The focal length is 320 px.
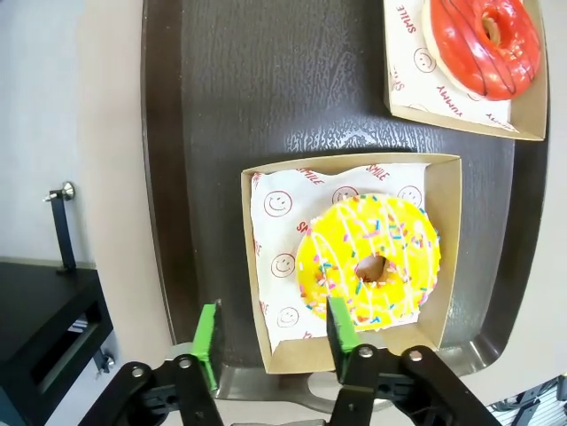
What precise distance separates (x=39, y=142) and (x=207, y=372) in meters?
1.361

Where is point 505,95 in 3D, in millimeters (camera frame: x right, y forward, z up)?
(144, 161, 79)

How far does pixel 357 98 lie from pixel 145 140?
0.445 feet

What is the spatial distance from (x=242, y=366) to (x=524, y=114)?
0.301m

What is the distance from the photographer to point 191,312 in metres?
0.228

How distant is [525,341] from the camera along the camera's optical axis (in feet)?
0.862

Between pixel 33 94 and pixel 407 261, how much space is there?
1.428 metres

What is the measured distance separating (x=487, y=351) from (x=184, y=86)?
1.097 ft

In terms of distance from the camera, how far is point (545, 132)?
0.552 ft

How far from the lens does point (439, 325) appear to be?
208mm

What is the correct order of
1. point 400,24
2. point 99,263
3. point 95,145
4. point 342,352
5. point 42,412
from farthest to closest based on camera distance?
point 42,412, point 99,263, point 95,145, point 400,24, point 342,352

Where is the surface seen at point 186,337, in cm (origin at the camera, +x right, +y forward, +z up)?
(-7.3, 22.5, -9.1)

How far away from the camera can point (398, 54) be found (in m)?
0.179

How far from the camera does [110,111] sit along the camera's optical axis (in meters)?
0.198

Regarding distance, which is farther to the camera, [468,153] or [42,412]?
[42,412]

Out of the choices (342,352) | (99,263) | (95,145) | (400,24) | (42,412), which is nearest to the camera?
(342,352)

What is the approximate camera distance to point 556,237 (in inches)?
9.06

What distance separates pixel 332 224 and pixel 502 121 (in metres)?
0.155

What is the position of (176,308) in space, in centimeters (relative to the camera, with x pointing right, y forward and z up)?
(-7.5, 21.3, -6.4)

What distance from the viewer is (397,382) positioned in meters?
0.089

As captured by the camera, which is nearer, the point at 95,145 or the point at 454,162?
the point at 454,162

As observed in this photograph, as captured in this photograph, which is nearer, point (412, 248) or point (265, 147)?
point (412, 248)

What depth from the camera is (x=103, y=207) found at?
21.6 cm
